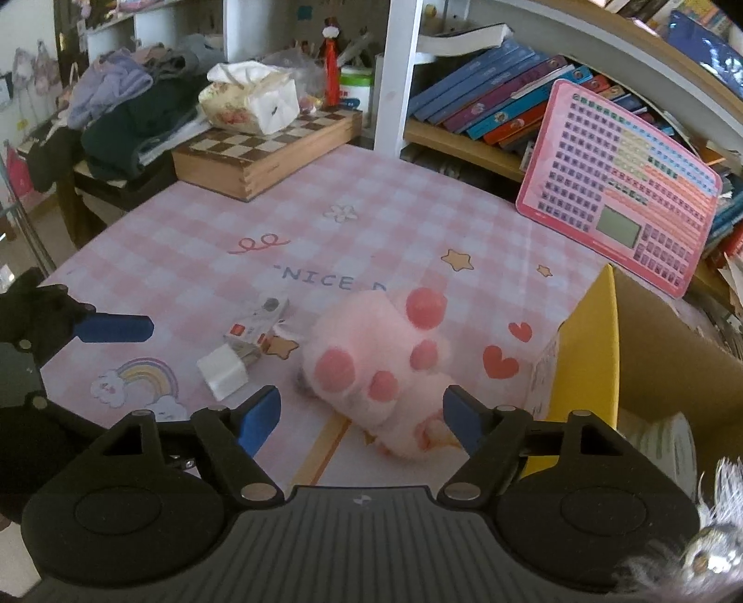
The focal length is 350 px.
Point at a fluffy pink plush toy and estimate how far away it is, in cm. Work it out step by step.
Position in the image: (372, 355)
Opposite edges: (303, 379), (437, 371)
Size in pixels = sqrt((437 - 303)^2 + (379 - 371)^2) = 134 px
Physical size: about 7.3 cm
Depth = focal length * physical size / size in pixels = 350 * 7.3 / 134 = 19.1 cm
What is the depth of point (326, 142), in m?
0.48
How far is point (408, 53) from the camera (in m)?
0.39
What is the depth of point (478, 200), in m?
0.45
